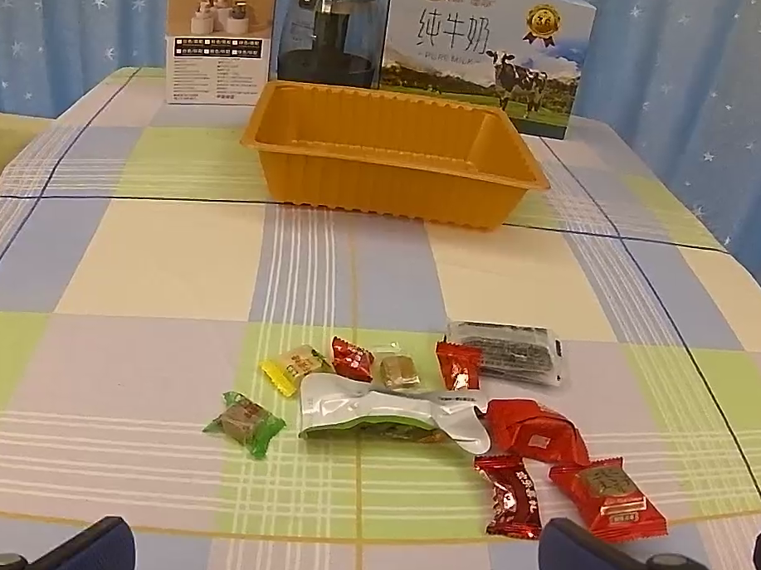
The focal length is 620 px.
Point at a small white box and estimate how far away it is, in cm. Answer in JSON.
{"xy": [221, 41], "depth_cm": 68.1}
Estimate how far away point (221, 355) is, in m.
0.408
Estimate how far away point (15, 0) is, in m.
1.027
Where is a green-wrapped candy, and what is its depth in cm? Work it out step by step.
Pixel: (243, 423)
Edge pixels: (221, 411), (272, 440)
Size in the image = sqrt((272 - 221)^2 + (440 - 411)^2) = 59 px
Actual size ≈ 3.4 cm
Depth = focal length * actual size / size in the image = 620 * 3.4 / 59 = 35.7 cm
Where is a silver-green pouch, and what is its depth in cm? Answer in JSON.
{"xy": [392, 419], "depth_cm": 35.3}
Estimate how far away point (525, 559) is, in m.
0.316
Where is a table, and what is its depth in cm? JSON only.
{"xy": [155, 280], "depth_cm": 46.0}
